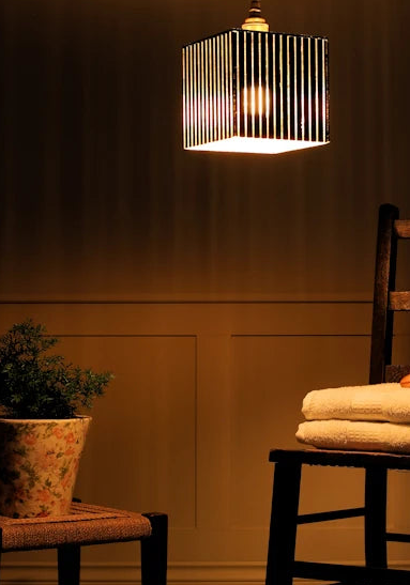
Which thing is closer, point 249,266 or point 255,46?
point 255,46

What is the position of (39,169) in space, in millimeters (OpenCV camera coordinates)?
(-417, -310, 3135)

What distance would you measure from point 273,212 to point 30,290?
0.64m

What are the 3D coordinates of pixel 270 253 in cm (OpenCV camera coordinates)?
(17, -10, 315)

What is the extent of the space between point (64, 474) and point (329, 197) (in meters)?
1.04

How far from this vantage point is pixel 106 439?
3.13m

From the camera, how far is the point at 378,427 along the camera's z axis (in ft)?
8.06

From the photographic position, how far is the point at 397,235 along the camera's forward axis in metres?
2.86

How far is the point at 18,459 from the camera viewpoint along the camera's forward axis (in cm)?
255

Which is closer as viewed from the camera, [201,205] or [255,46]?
[255,46]

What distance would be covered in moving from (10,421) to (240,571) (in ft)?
2.84

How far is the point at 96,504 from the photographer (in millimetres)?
3107

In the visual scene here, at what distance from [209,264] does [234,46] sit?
898 mm

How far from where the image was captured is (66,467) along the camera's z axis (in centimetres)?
259

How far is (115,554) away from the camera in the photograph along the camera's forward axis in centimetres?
312

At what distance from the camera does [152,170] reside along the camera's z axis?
3.15 m

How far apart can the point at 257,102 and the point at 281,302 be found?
2.91 ft

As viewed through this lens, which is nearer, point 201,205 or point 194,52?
point 194,52

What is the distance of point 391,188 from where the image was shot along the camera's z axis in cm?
316

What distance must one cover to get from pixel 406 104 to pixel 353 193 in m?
0.27

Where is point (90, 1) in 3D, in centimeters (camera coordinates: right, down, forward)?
(-29, -74, 316)
